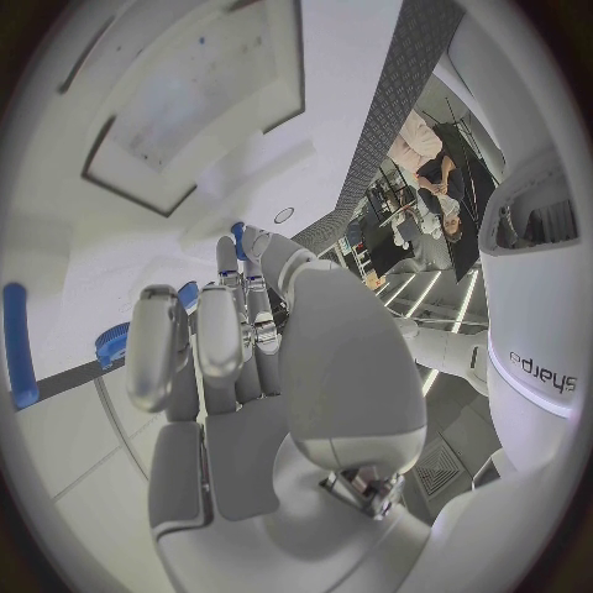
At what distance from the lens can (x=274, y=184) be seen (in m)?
0.110

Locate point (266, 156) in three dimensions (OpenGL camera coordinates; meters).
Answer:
(-0.014, 0.063, -0.081)

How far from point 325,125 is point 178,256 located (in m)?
0.130

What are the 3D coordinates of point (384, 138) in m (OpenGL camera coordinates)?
(0.096, 0.129, -0.126)

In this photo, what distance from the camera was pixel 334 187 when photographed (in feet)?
0.580

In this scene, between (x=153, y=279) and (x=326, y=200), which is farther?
(x=326, y=200)

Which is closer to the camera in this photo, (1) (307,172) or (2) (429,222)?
(1) (307,172)

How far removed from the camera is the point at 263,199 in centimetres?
11.9

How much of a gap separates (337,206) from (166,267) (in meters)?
0.246

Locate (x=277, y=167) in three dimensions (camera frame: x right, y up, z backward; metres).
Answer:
(-0.009, 0.066, -0.095)

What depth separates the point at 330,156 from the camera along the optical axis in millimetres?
118

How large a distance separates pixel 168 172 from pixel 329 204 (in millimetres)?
211

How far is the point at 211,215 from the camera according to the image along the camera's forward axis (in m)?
0.098

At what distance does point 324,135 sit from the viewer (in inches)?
3.63

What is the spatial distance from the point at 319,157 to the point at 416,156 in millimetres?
1418

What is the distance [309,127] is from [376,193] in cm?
286.0

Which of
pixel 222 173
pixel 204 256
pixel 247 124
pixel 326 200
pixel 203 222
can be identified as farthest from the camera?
pixel 326 200

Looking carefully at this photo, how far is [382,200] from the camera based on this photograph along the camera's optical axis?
7.435ft

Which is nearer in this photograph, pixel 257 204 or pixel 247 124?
pixel 247 124

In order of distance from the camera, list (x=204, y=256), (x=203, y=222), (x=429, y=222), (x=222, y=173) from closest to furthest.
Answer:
1. (x=222, y=173)
2. (x=203, y=222)
3. (x=204, y=256)
4. (x=429, y=222)

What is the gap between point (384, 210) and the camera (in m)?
2.269

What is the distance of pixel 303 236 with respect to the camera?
29.5 cm

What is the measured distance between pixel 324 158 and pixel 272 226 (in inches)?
3.08
